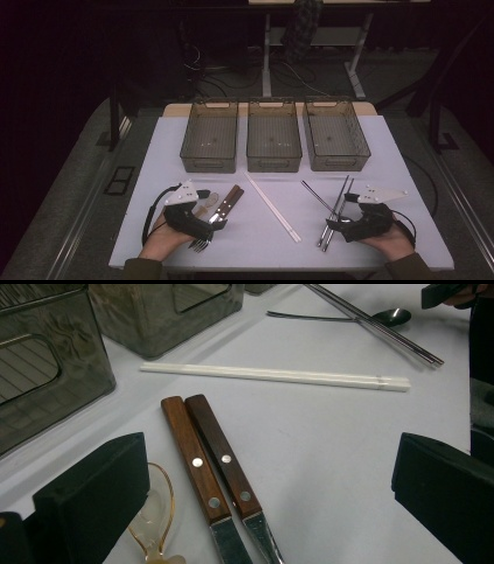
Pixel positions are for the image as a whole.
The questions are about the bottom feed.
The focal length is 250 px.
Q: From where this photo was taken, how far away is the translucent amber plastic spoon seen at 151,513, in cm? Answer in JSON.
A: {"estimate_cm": 14.0}
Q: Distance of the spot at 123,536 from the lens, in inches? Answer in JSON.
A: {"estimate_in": 5.1}
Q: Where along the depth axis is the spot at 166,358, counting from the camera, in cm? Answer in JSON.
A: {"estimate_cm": 23.2}
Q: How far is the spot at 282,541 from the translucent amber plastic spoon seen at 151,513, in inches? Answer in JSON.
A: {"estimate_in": 2.9}
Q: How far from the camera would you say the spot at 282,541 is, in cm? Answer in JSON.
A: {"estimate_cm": 14.0}
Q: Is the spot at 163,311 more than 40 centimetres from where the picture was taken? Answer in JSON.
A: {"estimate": false}
